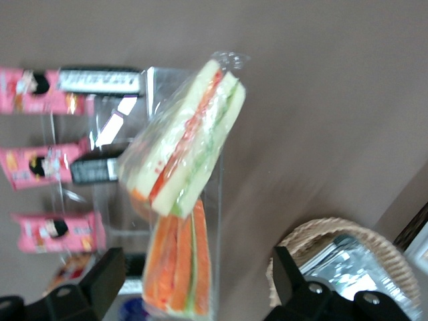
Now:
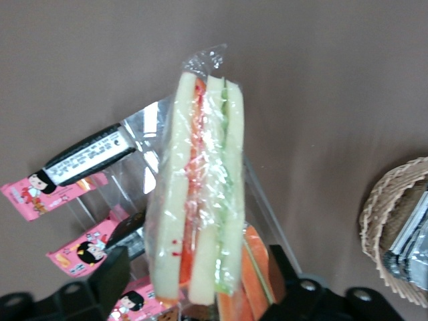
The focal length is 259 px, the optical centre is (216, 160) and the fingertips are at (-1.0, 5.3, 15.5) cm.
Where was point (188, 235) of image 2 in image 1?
[169, 164]
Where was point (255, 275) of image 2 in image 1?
[190, 232]
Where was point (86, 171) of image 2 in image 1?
[93, 91]
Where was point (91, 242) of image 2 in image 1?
[49, 156]
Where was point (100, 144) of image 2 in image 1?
[118, 75]
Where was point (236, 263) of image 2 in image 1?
[192, 200]
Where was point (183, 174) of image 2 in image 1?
[183, 125]
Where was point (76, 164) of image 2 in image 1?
[88, 81]
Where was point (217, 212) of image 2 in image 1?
[194, 161]
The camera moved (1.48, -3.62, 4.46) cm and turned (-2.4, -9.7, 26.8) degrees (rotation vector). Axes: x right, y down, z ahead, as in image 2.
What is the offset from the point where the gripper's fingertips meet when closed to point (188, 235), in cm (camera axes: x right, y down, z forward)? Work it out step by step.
In image 1: (169, 164)
Lens distortion: small
With the camera's turn undone = (169, 164) rotated by (2.4, 9.7, -26.8) degrees = (216, 164)
Shift in y = 164 - 235 = -71 px
Pixels from centre = 164 - 160 = 4 px
Depth = (focal length * move down - pixels from centre * move ahead) / shift = (259 * (-3.62) - 4 * 4.46) / (-71) = (-937.58 - 17.84) / (-71) = -955.42 / (-71) = 13.5 cm
Right of the camera = (x - centre x) * depth / focal length = (188 - 216) * 13.5 / 259 = -1.5 cm
Down from the camera = (y - centre y) * depth / focal length = (235 - 160) * 13.5 / 259 = 3.9 cm
From the fingertips = (right, down, depth) - fingertips = (-1.5, 3.9, 13.5) - (-1.0, 5.3, 15.5) = (-0.5, -1.4, -2.0) cm
Would closing now pinch that exact spot? maybe
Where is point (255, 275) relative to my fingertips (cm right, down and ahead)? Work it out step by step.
In image 1: (190, 232)
Lens distortion: small
With the camera's turn undone = (190, 232) rotated by (2.4, 9.7, -26.8) degrees = (265, 215)
Shift in y = 215 - 275 = -60 px
Pixels from centre = 215 - 160 = 55 px
Depth = (focal length * move down - pixels from centre * move ahead) / shift = (259 * (-3.62) - 55 * 4.46) / (-60) = (-937.58 - 245.3) / (-60) = -1182.88 / (-60) = 19.7 cm
Right of the camera = (x - centre x) * depth / focal length = (255 - 216) * 19.7 / 259 = 3.0 cm
Down from the camera = (y - centre y) * depth / focal length = (275 - 160) * 19.7 / 259 = 8.7 cm
From the fingertips = (right, down, depth) - fingertips = (3.0, 8.7, 19.7) - (-1.0, 5.3, 15.5) = (4.0, 3.4, 4.2) cm
Would closing now pinch that exact spot? no
